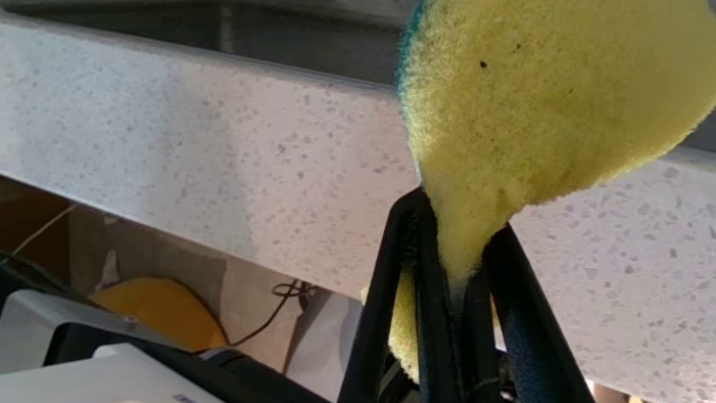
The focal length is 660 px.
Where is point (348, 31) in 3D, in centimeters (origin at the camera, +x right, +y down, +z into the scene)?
(-0.7, -12.6, 50.2)

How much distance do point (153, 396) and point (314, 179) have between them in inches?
7.82

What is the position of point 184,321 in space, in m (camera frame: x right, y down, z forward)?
(-0.416, 0.287, 1.585)

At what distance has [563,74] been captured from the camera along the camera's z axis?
0.099 m

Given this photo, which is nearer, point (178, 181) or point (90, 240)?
point (178, 181)

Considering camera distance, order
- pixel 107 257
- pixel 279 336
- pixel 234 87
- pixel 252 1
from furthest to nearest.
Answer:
pixel 107 257 → pixel 279 336 → pixel 252 1 → pixel 234 87

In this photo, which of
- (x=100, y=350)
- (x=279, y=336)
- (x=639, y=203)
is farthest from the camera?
(x=279, y=336)

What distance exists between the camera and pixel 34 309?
49.3 cm

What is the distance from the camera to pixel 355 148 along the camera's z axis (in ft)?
1.046

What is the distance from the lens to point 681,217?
0.252 m

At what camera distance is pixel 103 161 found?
407 mm

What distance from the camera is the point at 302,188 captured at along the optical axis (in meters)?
0.339

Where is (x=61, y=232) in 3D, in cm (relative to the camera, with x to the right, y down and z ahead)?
(-80.9, 8.6, 183.5)

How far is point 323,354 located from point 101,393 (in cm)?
86.4

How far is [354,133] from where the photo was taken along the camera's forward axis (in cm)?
31.7

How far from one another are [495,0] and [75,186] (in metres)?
0.382

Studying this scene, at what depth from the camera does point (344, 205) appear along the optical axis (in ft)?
1.077

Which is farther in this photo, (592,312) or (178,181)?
(178,181)

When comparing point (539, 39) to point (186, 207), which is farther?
point (186, 207)

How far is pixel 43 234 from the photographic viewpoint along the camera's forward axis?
180.5cm

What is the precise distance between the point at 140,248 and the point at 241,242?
1462mm

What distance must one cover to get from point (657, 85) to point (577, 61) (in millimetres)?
14

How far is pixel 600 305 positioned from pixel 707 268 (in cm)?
4.5
